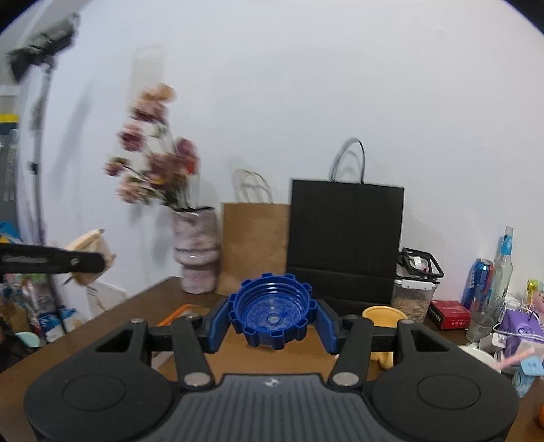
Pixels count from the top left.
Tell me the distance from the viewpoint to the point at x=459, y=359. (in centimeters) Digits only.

5.3

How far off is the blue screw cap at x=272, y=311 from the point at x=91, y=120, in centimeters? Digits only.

130.5

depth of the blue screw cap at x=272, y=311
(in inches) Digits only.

5.5

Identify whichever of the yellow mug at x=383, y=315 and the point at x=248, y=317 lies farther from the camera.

yellow mug at x=383, y=315

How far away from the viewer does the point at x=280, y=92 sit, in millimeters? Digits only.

604

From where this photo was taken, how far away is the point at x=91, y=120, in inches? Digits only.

34.4

